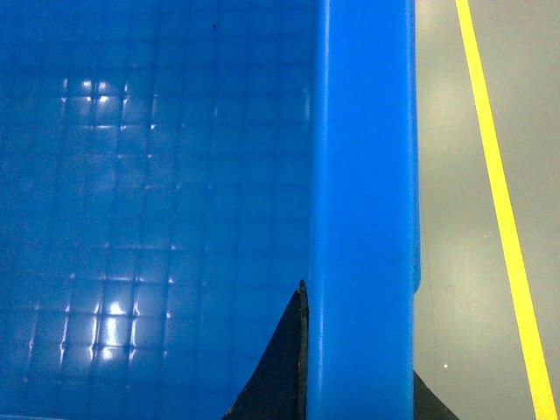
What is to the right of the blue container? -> Grey floor with a yellow line
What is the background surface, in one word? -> Floor
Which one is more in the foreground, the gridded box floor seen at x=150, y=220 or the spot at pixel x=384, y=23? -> The spot at pixel x=384, y=23.
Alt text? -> A close view down into an empty blue plastic container with a gridded bottom, near a yellow line.
